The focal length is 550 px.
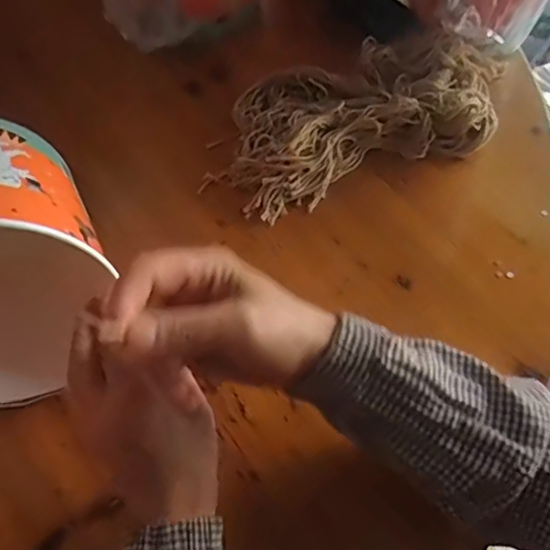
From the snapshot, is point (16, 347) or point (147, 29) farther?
point (147, 29)

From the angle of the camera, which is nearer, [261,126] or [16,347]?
[16,347]

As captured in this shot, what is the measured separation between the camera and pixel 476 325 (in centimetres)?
42.6

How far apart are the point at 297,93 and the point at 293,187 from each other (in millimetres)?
125

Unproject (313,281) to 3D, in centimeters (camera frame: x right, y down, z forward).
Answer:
(3.2, 0.6, 45.4)

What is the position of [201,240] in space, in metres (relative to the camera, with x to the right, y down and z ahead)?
(-0.062, -0.029, 0.473)

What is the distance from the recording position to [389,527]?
360mm

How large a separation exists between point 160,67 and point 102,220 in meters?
0.211

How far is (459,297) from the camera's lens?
0.443 metres

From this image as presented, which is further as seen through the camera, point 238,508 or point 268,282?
point 238,508

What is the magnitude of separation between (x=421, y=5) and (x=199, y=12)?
0.224 meters

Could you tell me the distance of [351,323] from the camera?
302 mm

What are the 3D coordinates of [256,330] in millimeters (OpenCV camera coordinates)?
(-9, 28, 270)

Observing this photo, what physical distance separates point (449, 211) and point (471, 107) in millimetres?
97

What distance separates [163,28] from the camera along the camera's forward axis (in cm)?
58.7

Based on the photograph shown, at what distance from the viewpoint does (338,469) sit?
0.376m

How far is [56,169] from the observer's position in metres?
0.385

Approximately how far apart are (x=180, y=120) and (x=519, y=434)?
0.425 meters

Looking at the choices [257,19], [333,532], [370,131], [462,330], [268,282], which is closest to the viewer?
[268,282]

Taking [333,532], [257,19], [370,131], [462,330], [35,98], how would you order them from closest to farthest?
[333,532] → [462,330] → [370,131] → [35,98] → [257,19]

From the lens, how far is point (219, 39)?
2.066ft

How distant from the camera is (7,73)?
0.607m

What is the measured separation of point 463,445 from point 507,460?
0.93 inches
